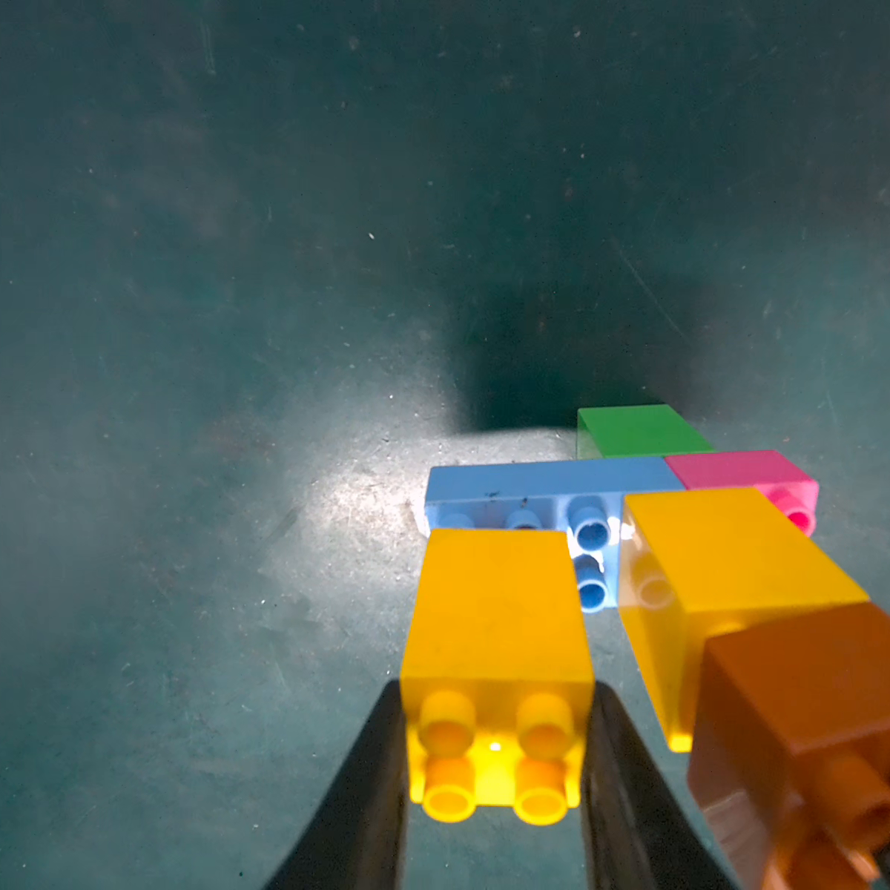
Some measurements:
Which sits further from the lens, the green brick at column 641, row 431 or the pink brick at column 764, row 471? The green brick
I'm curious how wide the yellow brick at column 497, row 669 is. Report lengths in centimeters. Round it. About 3 cm
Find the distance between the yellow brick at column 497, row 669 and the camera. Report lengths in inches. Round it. About 3 in
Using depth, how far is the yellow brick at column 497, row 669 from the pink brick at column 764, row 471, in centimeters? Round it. About 9 cm
